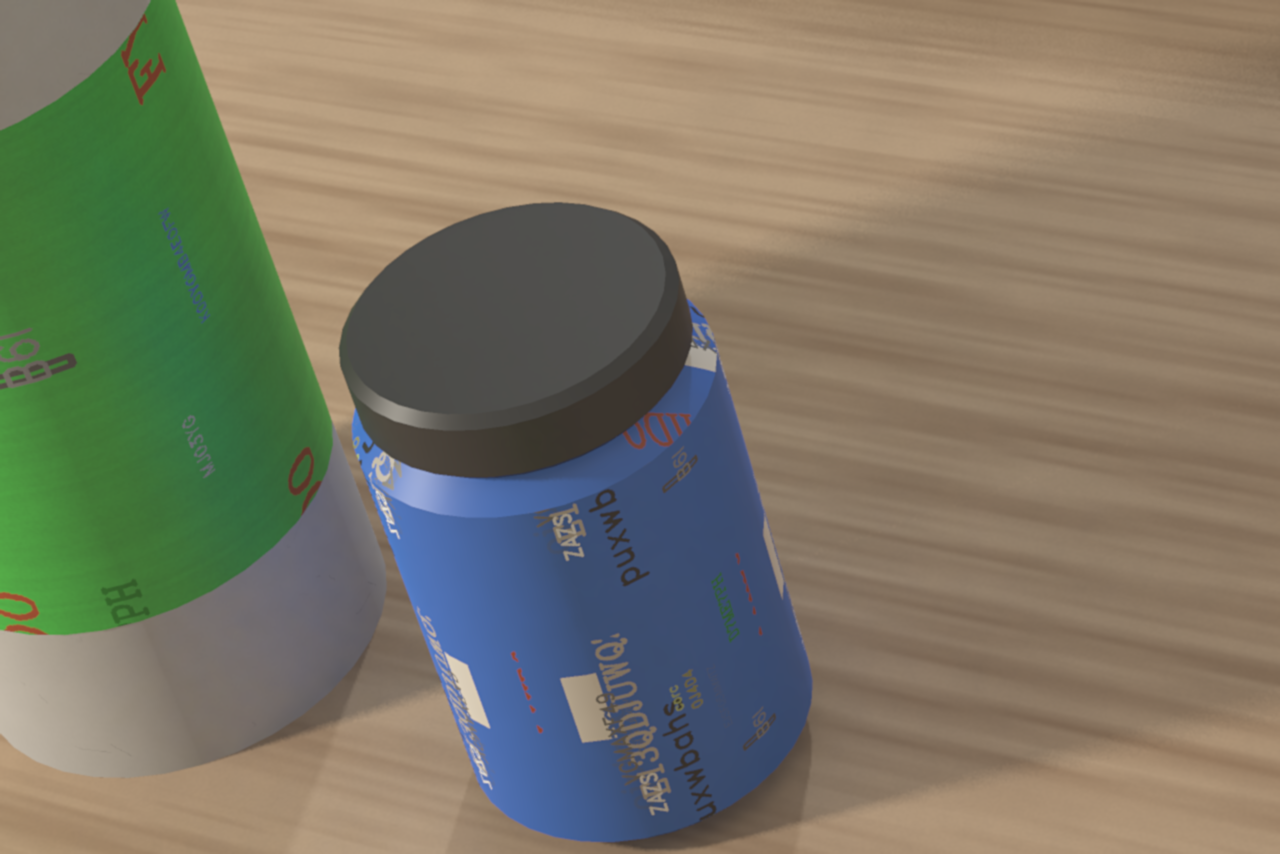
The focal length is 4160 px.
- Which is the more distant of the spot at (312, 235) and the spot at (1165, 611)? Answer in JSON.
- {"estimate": "spot at (312, 235)"}
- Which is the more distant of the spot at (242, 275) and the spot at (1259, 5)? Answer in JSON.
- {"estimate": "spot at (1259, 5)"}
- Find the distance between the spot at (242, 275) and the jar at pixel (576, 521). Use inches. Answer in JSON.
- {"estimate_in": 4.0}
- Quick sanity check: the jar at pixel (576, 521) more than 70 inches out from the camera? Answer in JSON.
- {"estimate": false}
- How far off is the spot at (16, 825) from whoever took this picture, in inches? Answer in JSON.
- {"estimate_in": 32.8}
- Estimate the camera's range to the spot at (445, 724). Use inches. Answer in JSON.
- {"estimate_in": 32.5}
